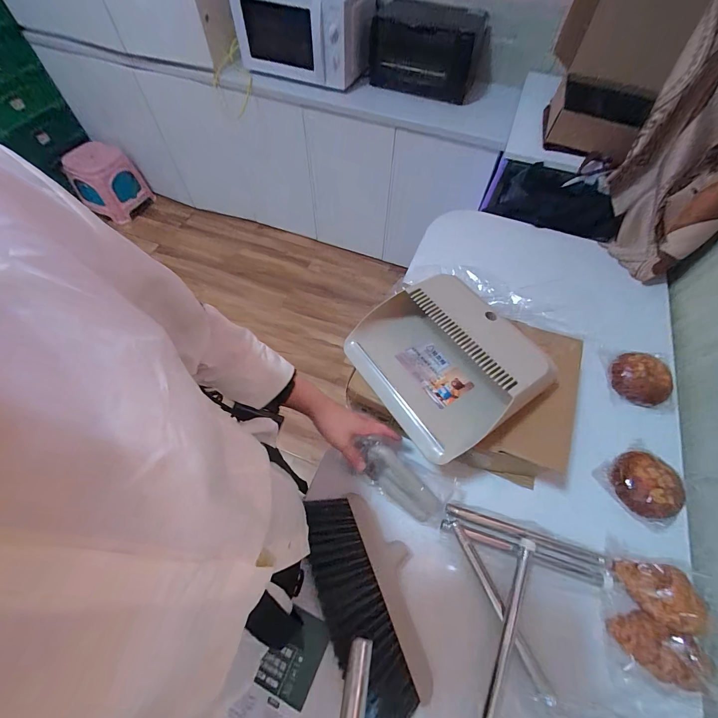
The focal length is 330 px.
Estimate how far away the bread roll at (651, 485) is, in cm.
54.2
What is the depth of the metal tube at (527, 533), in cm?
52.0
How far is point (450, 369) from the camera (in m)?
0.491
